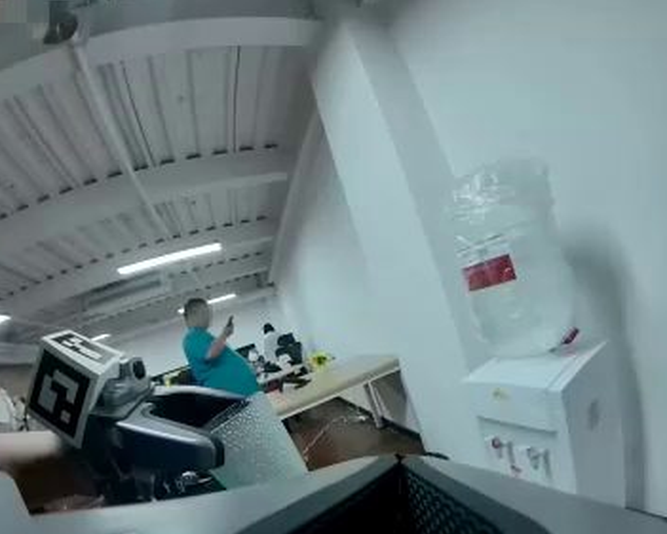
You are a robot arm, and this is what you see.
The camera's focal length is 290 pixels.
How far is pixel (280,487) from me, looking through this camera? 8 cm from the camera.
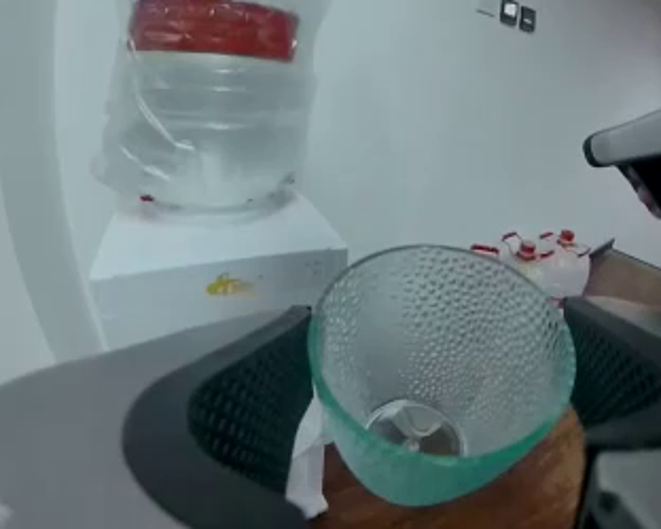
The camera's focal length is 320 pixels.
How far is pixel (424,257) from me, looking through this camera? 12 cm from the camera.
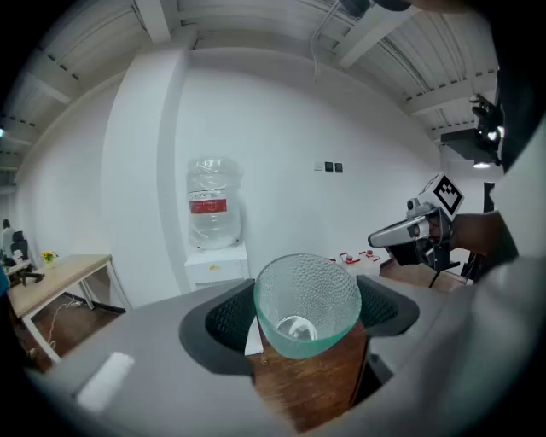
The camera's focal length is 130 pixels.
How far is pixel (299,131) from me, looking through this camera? 101 cm from the camera.
